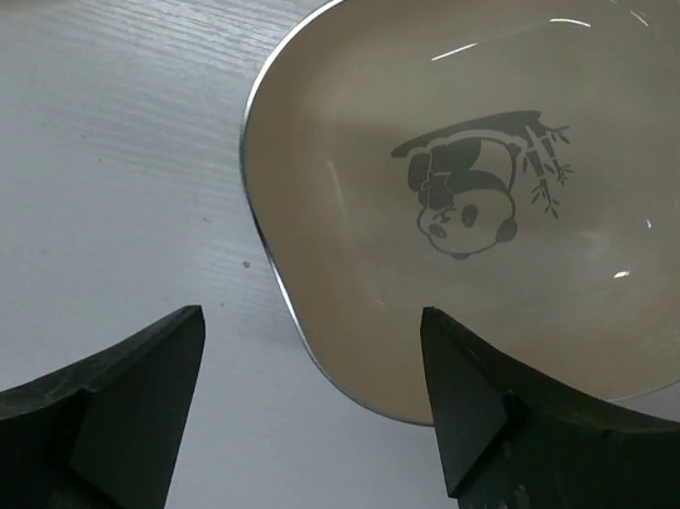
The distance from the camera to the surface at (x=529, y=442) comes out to 68 millimeters.
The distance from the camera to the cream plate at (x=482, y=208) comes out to 179 millimeters.
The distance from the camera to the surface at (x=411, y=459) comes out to 229 millimeters.
